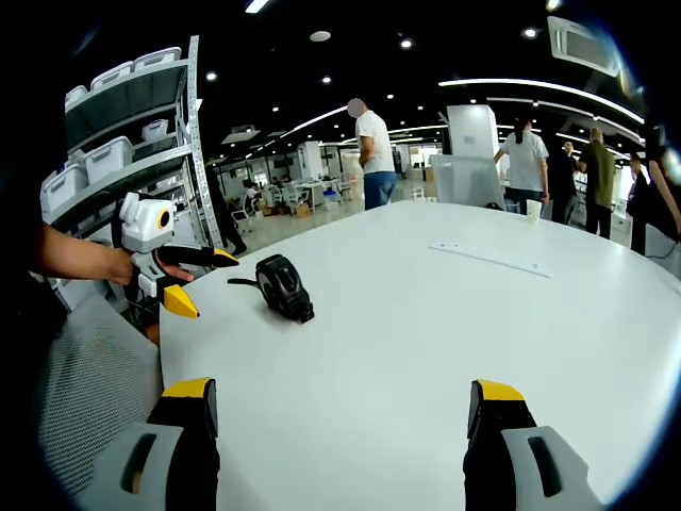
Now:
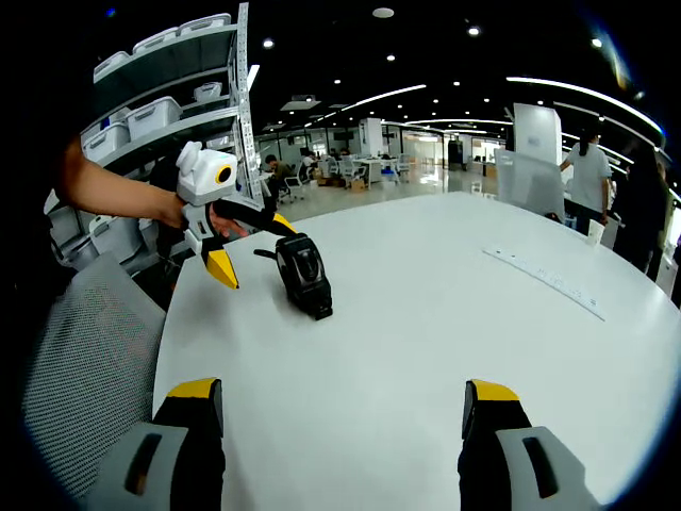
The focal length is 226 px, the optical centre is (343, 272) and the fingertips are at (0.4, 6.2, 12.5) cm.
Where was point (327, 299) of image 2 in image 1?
[307, 305]
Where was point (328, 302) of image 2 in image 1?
[309, 307]
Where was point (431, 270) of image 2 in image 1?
[389, 270]
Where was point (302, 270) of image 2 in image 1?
[285, 283]
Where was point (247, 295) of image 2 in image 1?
[233, 314]
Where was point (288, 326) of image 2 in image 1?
[276, 333]
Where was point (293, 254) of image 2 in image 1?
[275, 272]
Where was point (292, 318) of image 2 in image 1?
[278, 326]
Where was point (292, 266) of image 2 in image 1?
[275, 282]
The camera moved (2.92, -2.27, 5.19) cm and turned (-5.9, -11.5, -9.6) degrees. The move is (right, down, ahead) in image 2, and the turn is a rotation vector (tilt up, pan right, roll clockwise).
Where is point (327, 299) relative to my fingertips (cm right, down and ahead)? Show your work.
Match in image 1: (307, 305)
Lens distortion: small
With the camera's turn undone = (307, 305) rotated by (5.9, 11.5, 9.6) degrees = (350, 279)
Shift in x = 350 − 327 = 23 px
Pixels from centre = 350 − 343 = 7 px
Depth = (focal length × move right − pixels from centre × move ahead) ÷ shift = (226 × 2.92 − 7 × 5.19) ÷ 23 = (659.92 − 36.33) ÷ 23 = 623.59 ÷ 23 = 27.1 cm
Right of the camera = (x − centre x) × depth ÷ focal length = (327 − 343) × 27.1 ÷ 226 = -1.9 cm
Down from the camera = (y − centre y) × depth ÷ focal length = (299 − 272) × 27.1 ÷ 226 = 3.2 cm
From the fingertips = (right, down, depth) − fingertips = (-1.9, 3.2, 27.1) − (0.4, 6.2, 12.5) = (-2.3, -3.0, 14.6) cm
Would the fingertips close on that exact spot? no
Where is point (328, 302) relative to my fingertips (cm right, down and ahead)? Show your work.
Match in image 1: (309, 307)
Lens distortion: small
With the camera's turn undone = (309, 307) rotated by (5.9, 11.5, 9.6) degrees = (351, 281)
Shift in x = 351 − 328 = 23 px
Pixels from centre = 351 − 343 = 8 px
Depth = (focal length × move right − pixels from centre × move ahead) ÷ shift = (226 × 2.92 − 8 × 5.19) ÷ 23 = (659.92 − 41.52) ÷ 23 = 618.4 ÷ 23 = 26.9 cm
Right of the camera = (x − centre x) × depth ÷ focal length = (328 − 343) × 26.9 ÷ 226 = -1.8 cm
Down from the camera = (y − centre y) × depth ÷ focal length = (302 − 272) × 26.9 ÷ 226 = 3.6 cm
From the fingertips = (right, down, depth) − fingertips = (-1.8, 3.6, 26.9) − (0.4, 6.2, 12.5) = (-2.2, -2.6, 14.4) cm
Would the fingertips close on that exact spot? no
